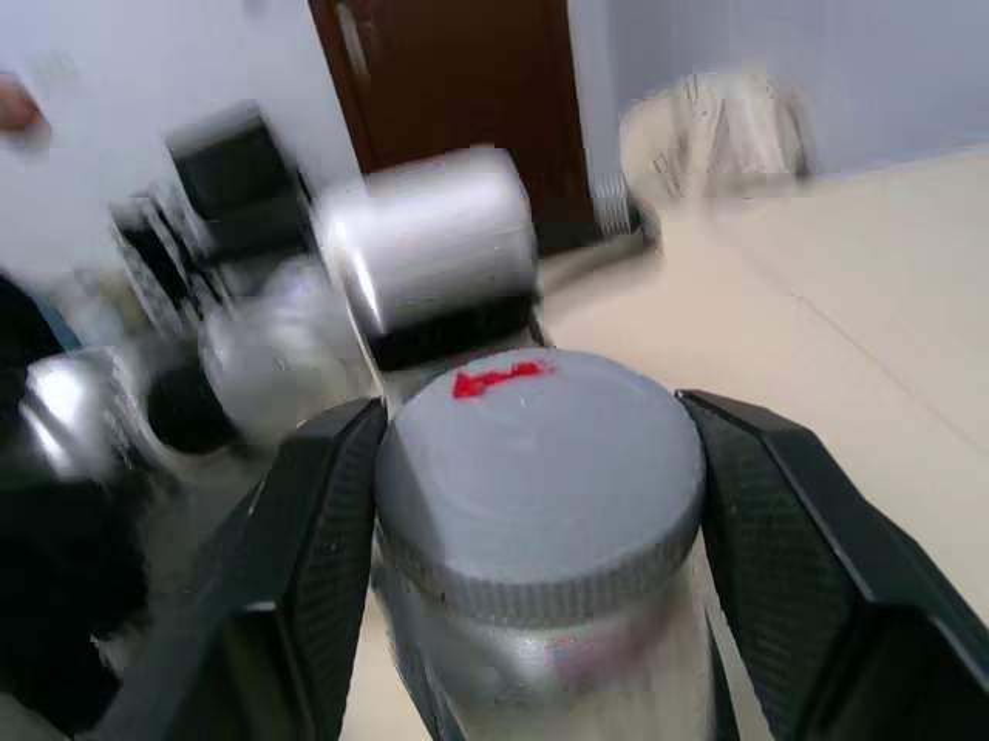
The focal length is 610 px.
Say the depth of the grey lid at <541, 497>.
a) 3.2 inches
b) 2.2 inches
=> a)
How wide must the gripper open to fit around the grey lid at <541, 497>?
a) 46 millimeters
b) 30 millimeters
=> a)
